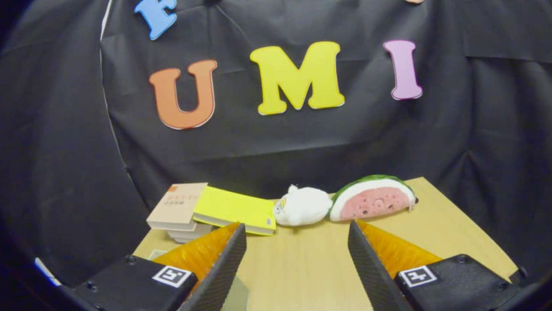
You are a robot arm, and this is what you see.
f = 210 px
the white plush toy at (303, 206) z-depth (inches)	23.5
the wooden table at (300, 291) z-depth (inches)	13.7
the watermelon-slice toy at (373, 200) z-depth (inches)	22.5
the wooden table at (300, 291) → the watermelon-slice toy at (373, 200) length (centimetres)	36.2
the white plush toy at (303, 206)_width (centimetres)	17.2
